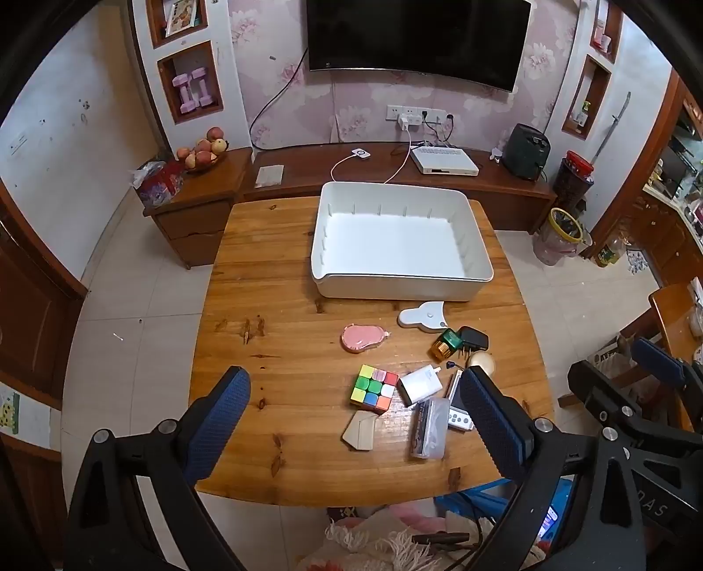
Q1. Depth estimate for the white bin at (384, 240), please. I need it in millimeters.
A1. 556 millimeters

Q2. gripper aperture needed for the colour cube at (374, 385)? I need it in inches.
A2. 2.1 inches

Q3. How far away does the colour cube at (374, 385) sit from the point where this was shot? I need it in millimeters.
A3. 352 millimeters

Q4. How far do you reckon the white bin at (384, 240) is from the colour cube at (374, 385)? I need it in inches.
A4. 12.4 inches

